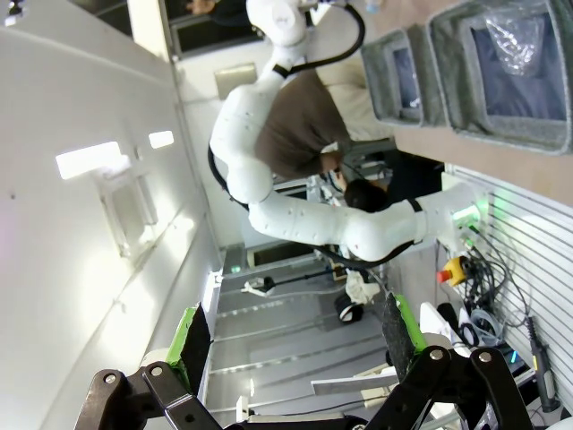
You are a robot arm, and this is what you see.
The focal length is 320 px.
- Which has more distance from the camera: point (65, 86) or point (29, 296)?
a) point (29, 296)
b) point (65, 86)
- b
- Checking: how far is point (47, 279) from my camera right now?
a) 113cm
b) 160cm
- b
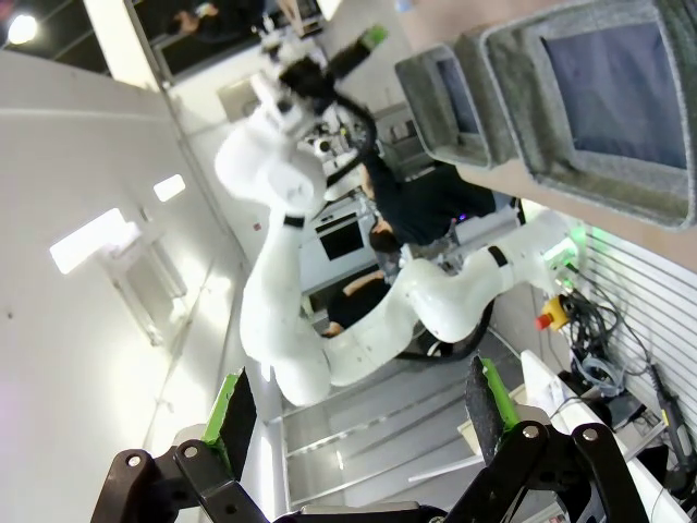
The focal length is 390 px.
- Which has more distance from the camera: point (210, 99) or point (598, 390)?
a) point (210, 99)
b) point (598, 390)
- a
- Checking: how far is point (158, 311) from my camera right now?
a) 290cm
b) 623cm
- a
